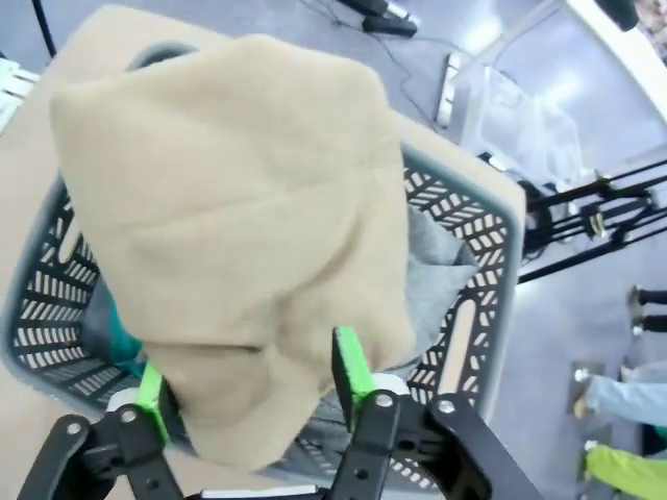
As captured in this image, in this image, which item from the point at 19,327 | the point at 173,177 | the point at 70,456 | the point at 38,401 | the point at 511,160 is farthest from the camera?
the point at 511,160

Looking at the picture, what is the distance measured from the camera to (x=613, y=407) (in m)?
1.362

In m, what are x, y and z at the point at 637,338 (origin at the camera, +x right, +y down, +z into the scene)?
(2.019, 0.524, 1.877)

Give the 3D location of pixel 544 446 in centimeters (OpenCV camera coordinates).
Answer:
(101.6, 90.1, 145.4)

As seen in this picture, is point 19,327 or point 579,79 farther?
point 579,79

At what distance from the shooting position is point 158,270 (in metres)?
0.105

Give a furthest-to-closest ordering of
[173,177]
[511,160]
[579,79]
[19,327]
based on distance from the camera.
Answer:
[579,79]
[511,160]
[19,327]
[173,177]

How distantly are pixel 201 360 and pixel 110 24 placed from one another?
374 millimetres

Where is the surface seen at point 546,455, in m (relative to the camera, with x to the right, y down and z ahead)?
(1.038, 0.958, 1.449)

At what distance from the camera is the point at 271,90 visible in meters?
0.108

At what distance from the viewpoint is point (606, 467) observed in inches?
51.28

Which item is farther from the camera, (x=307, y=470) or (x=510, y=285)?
(x=510, y=285)

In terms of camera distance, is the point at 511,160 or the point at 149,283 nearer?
the point at 149,283

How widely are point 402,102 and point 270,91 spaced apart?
128.6 cm

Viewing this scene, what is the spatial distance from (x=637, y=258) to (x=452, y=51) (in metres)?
1.945

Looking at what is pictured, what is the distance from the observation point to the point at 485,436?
0.270ft

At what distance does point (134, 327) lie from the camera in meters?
0.109

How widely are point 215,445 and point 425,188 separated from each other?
205 mm

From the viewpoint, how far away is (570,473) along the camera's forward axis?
1.484m

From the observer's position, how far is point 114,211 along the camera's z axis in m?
0.097

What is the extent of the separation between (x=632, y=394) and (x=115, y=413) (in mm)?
1988

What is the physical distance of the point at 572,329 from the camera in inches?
64.68

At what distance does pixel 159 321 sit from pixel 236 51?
8.7 centimetres
